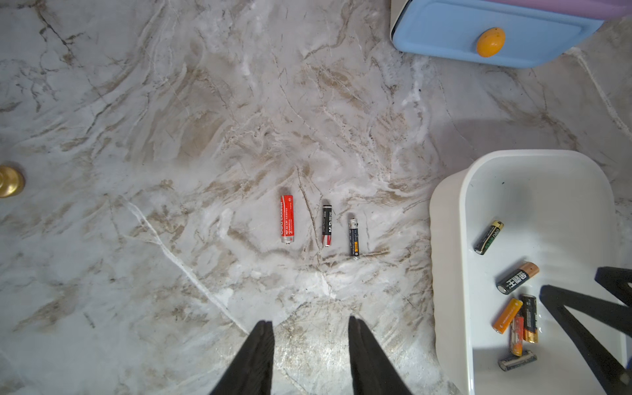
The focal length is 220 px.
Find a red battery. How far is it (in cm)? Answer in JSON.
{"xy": [287, 219], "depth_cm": 23.4}
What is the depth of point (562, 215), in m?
0.28
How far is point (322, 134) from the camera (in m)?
0.26
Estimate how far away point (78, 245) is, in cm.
22.5
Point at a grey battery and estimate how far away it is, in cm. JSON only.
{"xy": [516, 359], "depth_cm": 26.0}
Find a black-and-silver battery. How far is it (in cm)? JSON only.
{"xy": [354, 238], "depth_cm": 24.5}
